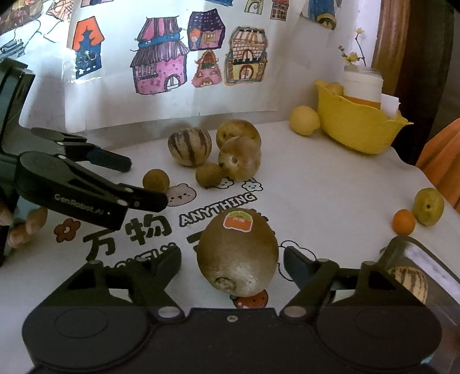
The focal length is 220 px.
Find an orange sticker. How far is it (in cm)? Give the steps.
Location: (238, 222)
Opposite edges: (225, 217), (252, 223)
Size in the image = √((252 − 225)² + (223 − 217)²) = 28 px
True size ≈ 1.8 cm
Distance from the camera = focal length × true size ÷ size in the image = 220 × 1.8 ÷ 28 = 14.1 cm
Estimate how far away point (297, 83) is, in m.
0.378
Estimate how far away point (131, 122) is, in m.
0.258
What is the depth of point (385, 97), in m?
0.316
